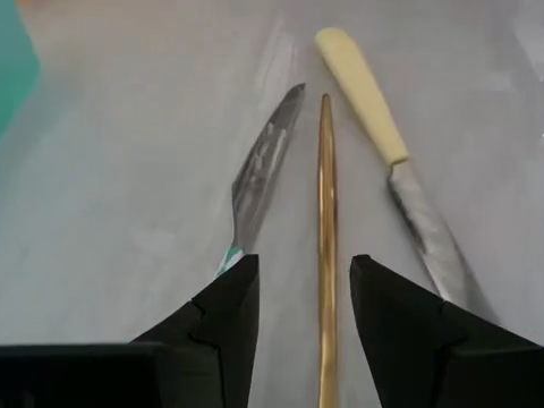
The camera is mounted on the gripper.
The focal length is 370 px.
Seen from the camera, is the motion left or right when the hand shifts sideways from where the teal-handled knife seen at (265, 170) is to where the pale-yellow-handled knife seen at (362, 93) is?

right

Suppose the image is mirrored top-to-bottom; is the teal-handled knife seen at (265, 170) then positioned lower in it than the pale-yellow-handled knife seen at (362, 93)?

no

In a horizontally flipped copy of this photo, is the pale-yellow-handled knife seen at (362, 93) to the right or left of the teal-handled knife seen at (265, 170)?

left

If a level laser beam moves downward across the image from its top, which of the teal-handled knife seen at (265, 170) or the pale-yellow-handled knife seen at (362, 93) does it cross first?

the pale-yellow-handled knife

